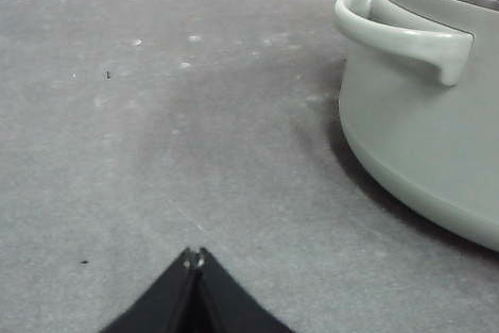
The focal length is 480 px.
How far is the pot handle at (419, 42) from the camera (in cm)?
22.3
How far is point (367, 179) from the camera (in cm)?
32.7
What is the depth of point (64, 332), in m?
0.237
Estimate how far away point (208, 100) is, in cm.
42.5
